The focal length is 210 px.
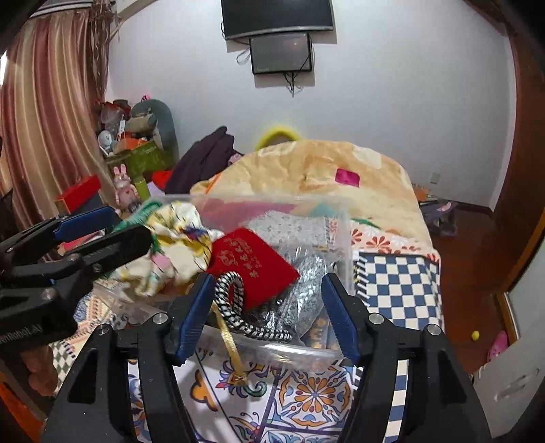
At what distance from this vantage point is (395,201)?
56.8 centimetres

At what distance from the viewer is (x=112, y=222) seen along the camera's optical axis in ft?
0.479

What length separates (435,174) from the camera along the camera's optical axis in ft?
4.139

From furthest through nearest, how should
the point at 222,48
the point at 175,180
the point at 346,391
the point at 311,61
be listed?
1. the point at 222,48
2. the point at 311,61
3. the point at 175,180
4. the point at 346,391

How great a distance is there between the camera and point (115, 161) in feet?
4.305

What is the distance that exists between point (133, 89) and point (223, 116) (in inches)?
40.22

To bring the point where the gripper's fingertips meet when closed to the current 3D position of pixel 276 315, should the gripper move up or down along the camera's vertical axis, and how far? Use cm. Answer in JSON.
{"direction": "down", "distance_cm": 2.6}

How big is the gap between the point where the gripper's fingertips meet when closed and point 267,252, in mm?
44

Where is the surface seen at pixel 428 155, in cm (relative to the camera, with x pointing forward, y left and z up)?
(120.1, -125.7, 54.7)

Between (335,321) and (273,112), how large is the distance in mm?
1532

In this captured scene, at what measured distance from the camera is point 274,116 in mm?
1371

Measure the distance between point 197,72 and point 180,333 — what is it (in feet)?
5.814

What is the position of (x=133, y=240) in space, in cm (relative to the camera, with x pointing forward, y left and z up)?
(9.7, 7.1, -0.8)

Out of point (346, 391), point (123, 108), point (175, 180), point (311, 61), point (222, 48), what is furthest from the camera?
point (123, 108)

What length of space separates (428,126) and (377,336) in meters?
1.713

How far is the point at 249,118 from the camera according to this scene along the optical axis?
55.89 inches

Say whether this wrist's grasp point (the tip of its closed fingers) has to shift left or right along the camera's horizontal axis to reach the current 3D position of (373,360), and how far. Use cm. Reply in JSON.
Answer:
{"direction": "right", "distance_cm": 3.4}

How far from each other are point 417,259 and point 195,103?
1.749 meters

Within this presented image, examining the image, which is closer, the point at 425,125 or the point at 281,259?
the point at 281,259

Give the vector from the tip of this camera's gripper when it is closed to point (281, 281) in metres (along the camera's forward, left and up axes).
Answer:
(0.024, -0.010, -0.005)

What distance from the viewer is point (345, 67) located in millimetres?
1025

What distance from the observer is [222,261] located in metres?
0.148

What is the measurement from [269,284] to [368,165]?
681 mm

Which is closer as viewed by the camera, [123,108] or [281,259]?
[281,259]

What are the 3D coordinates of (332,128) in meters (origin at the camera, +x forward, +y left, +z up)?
(1.325, -0.470, 0.689)

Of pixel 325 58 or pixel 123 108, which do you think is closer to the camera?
pixel 325 58

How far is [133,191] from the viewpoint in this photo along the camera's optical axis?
958 mm
